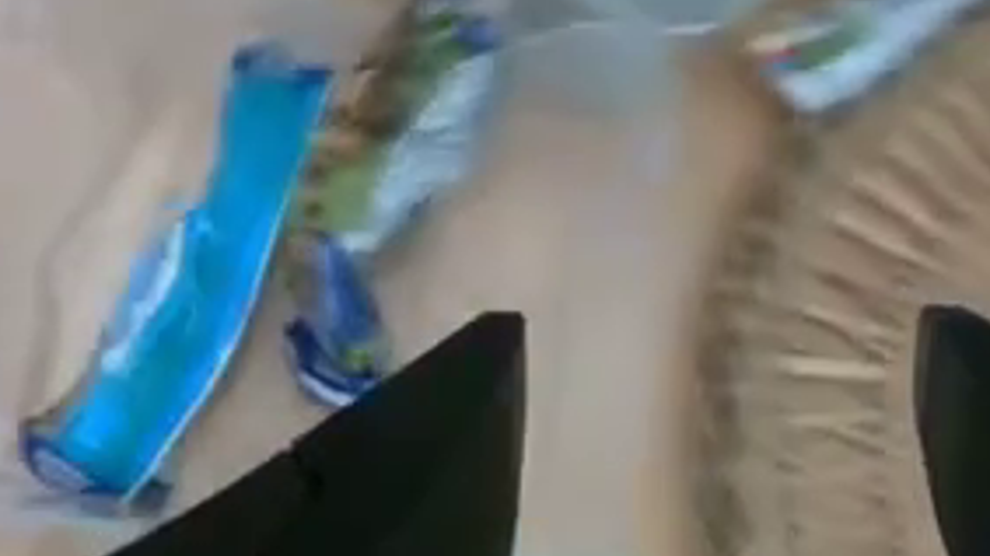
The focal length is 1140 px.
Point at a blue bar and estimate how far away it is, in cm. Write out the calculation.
Pixel: (190, 260)
Edges: (72, 495), (312, 68)
Span in pixels = √((312 − 72)² + (495 − 68)²) = 490 px
True span ≈ 13.0 cm
Distance from the camera = focal length × true span ÷ span in pixels = 1140 × 13.0 ÷ 490 = 30.2 cm
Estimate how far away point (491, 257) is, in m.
0.354
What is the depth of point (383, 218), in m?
0.310
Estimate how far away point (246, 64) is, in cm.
32.4
